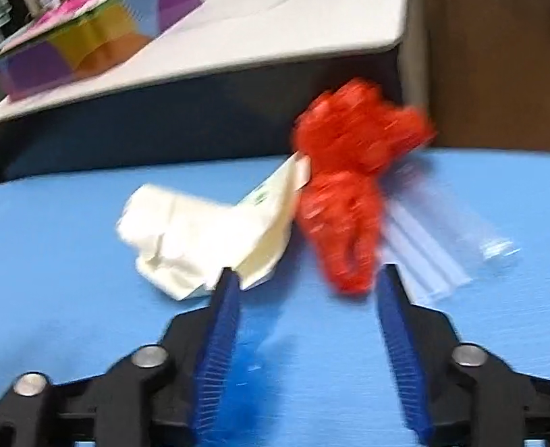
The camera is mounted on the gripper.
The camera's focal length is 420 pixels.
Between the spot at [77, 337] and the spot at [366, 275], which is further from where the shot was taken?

The spot at [77, 337].

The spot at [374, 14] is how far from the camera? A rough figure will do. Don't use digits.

Three hundred seven millimetres.

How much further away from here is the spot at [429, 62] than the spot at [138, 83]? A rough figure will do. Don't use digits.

Seven hundred seventeen millimetres.

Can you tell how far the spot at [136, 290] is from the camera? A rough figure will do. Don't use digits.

Three hundred one millimetres.

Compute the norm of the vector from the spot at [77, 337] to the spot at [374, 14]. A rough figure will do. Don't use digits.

Three hundred fifty-one millimetres.

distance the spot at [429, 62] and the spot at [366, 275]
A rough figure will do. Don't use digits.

One thousand thirty-three millimetres.

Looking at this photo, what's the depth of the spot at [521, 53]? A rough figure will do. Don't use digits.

Nine hundred seventy-eight millimetres.

